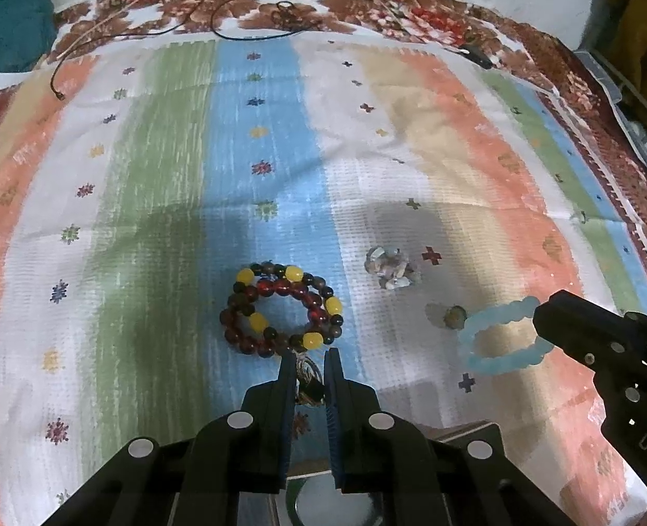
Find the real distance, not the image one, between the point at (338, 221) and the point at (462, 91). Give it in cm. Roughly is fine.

Somewhere around 40 cm.

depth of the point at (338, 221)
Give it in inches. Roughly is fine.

Estimated at 11 in.

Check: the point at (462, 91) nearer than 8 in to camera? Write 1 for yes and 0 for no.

0

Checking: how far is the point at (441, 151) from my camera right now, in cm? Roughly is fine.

Close to 36 cm.

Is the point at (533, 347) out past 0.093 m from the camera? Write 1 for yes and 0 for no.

1

